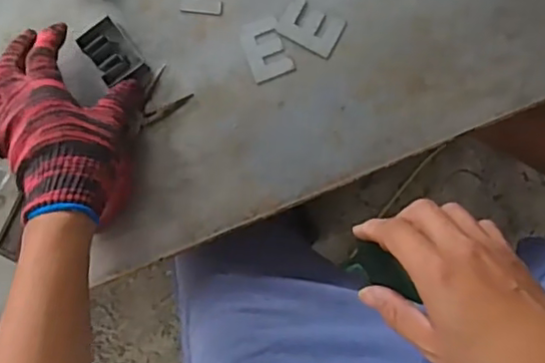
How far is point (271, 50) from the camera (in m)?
0.54
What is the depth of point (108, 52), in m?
0.53
